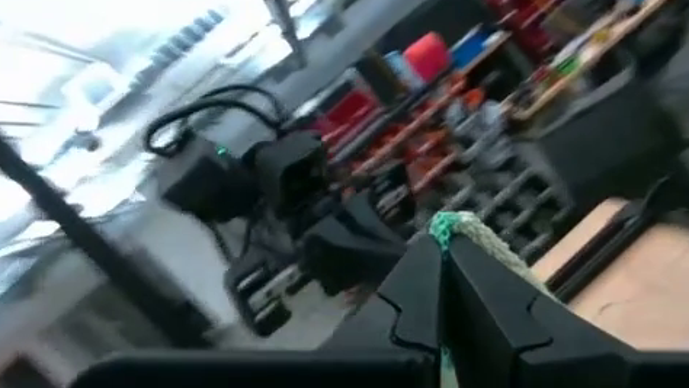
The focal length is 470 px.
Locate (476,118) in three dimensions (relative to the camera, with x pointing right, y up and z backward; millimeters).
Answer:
(682, 391, -2367)

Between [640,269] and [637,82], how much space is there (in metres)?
1.566

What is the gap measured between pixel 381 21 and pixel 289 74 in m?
1.016

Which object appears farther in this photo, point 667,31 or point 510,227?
point 667,31

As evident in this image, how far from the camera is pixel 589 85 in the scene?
235.3 cm

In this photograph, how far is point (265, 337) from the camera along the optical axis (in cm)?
34.2

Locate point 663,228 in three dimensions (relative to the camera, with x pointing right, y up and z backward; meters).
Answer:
(0.544, -0.061, -0.751)

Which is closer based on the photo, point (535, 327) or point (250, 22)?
point (535, 327)

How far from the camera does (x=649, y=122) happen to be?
1.882 metres

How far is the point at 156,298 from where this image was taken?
0.748 meters

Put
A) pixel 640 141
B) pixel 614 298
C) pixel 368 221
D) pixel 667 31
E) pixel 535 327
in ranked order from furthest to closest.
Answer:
pixel 667 31
pixel 640 141
pixel 614 298
pixel 368 221
pixel 535 327

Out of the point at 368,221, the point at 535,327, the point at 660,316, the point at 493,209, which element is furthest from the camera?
the point at 493,209

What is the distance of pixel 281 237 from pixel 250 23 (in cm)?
399.0

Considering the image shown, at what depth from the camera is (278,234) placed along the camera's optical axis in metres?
0.375

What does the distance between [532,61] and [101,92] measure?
12.343 ft

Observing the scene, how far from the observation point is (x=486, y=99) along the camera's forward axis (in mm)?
2397

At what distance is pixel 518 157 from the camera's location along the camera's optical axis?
7.927 ft

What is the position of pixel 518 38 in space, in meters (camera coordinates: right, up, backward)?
(1.705, 1.527, -4.401)

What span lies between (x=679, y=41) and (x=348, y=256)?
10.439ft

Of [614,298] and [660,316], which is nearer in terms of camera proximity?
[660,316]

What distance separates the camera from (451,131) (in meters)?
2.389

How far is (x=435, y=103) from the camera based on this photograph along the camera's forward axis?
7.845 ft

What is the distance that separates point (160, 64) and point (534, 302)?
13.913 feet
